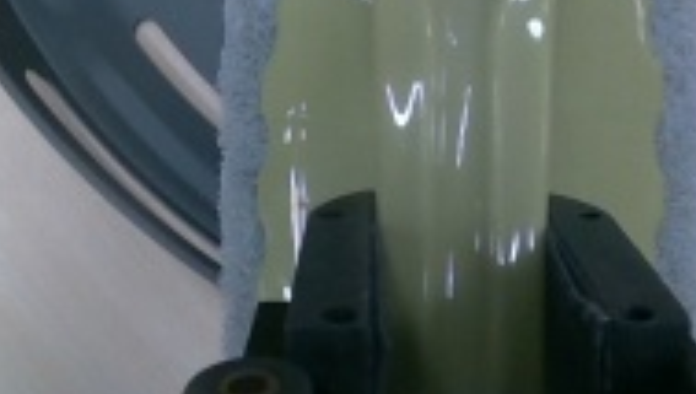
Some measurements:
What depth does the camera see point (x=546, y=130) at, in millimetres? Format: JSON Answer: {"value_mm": 93}
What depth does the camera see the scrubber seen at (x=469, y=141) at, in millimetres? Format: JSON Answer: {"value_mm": 91}
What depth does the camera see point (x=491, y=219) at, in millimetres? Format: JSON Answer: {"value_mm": 91}
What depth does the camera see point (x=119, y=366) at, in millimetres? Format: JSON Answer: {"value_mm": 253}
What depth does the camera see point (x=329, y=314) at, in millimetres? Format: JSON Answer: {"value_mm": 79}
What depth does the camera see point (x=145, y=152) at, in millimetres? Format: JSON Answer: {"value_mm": 245}
